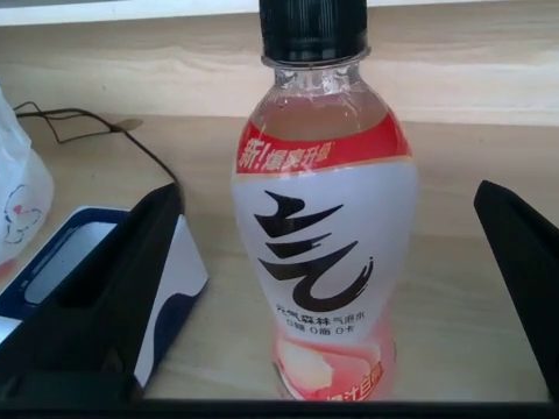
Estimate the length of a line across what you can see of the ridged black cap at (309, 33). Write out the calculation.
Physical size ~ 2.9 cm
Edge pixels: (261, 33), (366, 33)
Apparent size = 366 - 261 = 105 px
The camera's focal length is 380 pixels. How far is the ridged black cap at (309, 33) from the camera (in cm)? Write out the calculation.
Depth = focal length * physical size / apparent size = 380 * 2.9 / 105 = 10.5 cm
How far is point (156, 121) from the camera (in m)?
0.483
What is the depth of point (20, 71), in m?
0.511
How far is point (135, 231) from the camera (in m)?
0.095
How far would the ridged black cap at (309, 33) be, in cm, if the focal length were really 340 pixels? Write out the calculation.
Depth = focal length * physical size / apparent size = 340 * 2.9 / 105 = 9.4 cm
